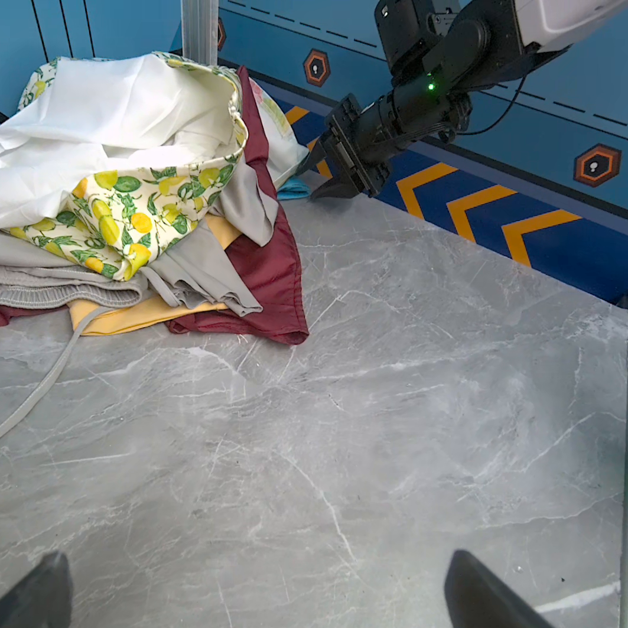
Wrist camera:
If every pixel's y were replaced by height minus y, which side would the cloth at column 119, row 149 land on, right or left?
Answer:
Left.
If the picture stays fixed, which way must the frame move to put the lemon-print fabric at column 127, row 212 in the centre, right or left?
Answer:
Left.
